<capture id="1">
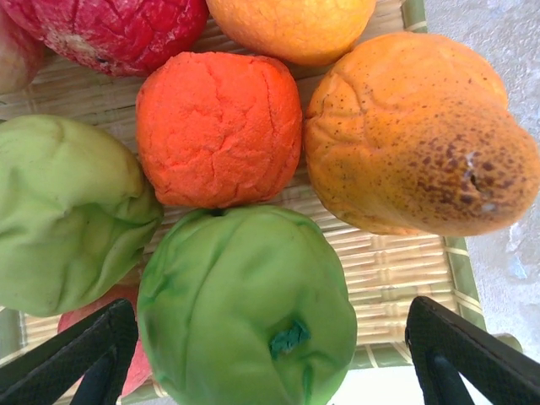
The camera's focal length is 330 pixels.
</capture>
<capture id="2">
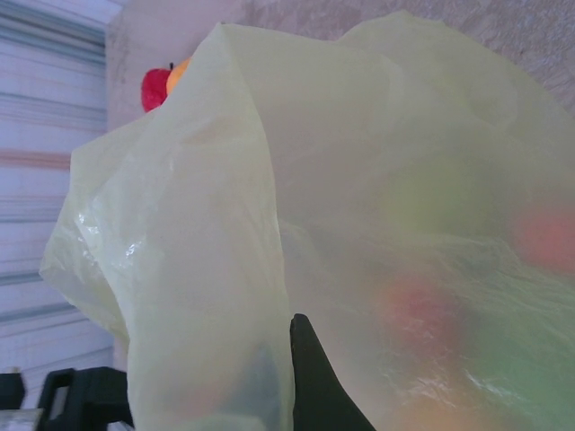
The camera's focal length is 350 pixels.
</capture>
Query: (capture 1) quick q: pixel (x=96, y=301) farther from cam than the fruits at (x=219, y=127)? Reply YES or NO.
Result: YES.
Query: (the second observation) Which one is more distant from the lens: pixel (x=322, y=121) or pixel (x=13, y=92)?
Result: Pixel (x=13, y=92).
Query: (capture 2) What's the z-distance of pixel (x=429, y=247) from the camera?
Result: 9.8 inches.
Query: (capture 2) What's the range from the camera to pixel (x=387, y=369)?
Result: 10.6 inches.
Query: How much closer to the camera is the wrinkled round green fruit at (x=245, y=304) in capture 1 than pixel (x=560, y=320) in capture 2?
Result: 4.7 inches.
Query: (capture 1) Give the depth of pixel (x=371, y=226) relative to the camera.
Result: 4.4 inches.
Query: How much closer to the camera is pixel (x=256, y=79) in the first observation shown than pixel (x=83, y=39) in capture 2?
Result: 24.3 inches.
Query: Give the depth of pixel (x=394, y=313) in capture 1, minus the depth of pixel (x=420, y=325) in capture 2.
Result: -4.6 inches.
